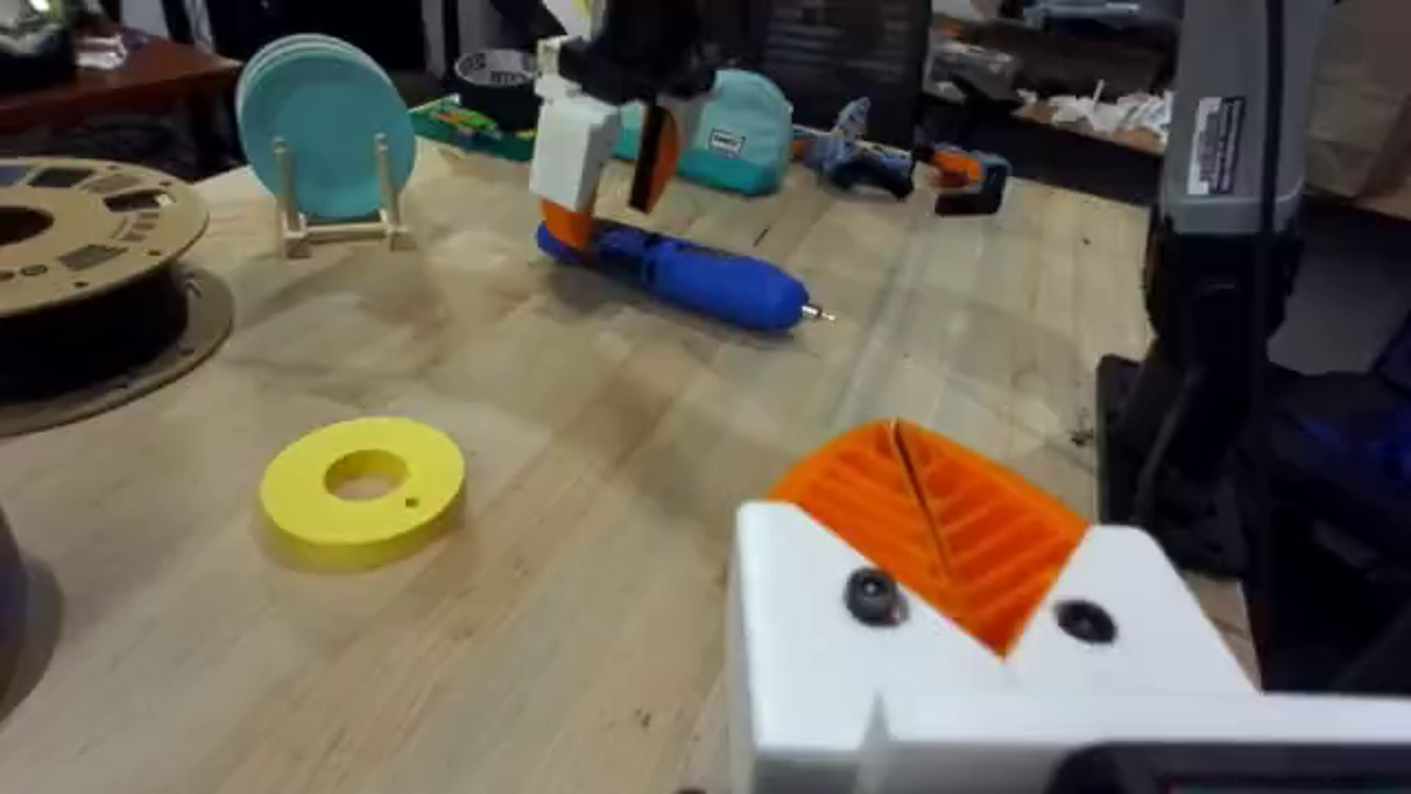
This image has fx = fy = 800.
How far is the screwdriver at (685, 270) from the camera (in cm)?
54.2
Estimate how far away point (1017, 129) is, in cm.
175.0
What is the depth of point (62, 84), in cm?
110.4
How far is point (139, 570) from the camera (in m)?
0.339
